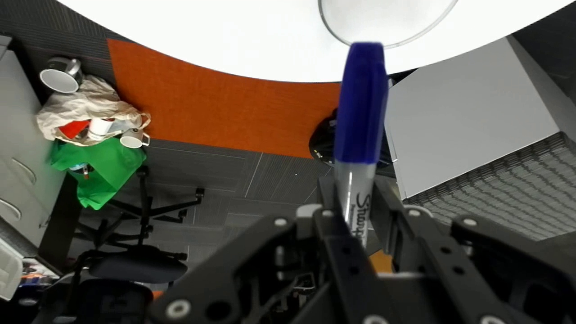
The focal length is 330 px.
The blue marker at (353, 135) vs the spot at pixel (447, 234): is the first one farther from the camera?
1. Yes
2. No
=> 1
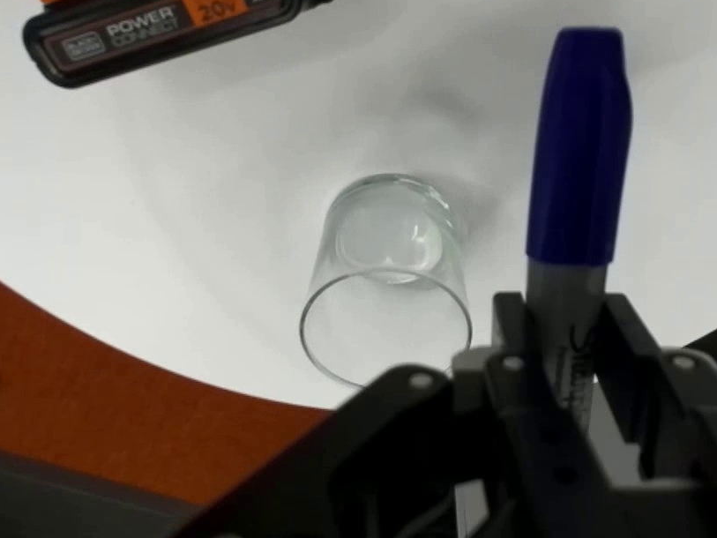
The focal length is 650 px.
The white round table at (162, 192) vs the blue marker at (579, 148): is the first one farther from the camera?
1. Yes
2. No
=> 1
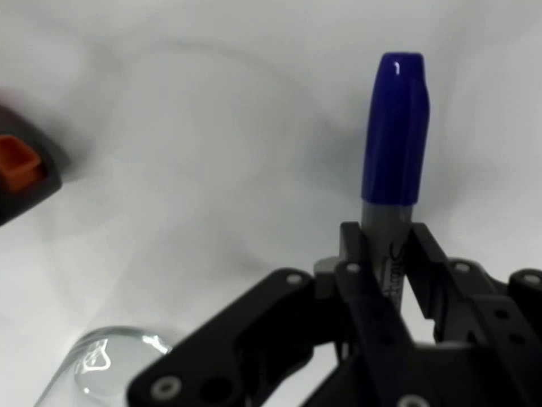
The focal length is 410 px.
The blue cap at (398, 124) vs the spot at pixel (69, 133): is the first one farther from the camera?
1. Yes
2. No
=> 2
